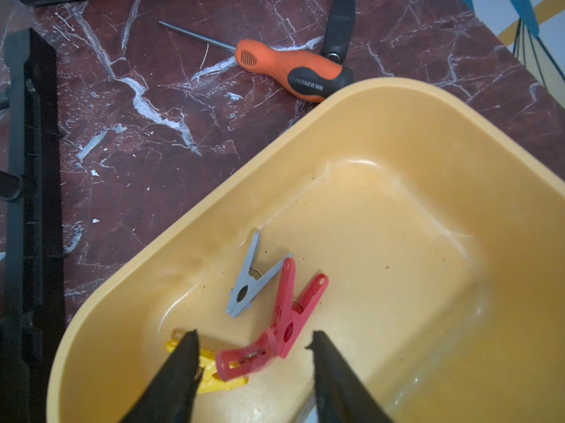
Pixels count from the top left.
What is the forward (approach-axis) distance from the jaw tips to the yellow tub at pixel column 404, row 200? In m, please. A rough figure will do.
The yellow tub at pixel column 404, row 200 is 0.09 meters ahead.
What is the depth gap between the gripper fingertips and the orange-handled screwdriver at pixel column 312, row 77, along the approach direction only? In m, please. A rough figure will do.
That'd be 0.14 meters.
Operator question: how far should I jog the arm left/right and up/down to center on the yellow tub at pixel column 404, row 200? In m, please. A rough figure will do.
It needs 0.11 meters to the right and 0.02 meters up.
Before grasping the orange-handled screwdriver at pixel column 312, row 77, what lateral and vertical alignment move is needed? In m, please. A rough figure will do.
It needs 0.04 meters to the right and 0.09 meters up.
